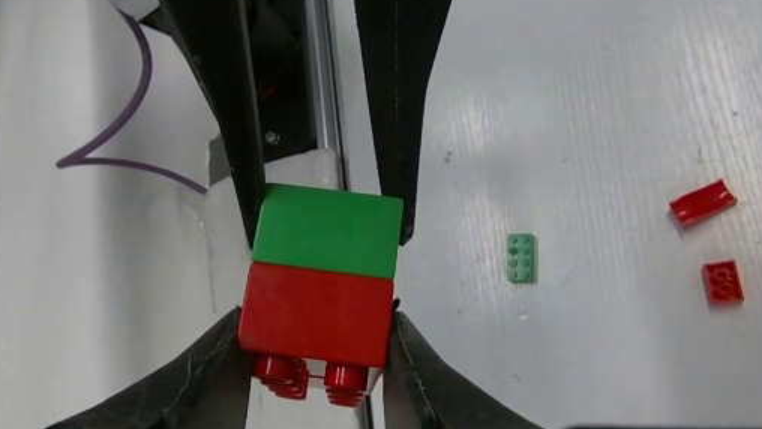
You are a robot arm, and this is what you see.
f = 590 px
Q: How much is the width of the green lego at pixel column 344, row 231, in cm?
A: 1.9 cm.
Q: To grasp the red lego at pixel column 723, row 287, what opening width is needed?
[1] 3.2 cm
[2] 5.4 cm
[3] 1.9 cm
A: [3]
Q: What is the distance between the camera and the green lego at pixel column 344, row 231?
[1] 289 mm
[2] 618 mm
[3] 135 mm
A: [3]
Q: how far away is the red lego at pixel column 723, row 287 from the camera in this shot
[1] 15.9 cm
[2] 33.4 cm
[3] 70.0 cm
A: [2]
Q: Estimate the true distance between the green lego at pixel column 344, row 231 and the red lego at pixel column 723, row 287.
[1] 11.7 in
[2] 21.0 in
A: [1]
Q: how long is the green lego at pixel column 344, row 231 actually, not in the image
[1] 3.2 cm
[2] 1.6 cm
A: [1]
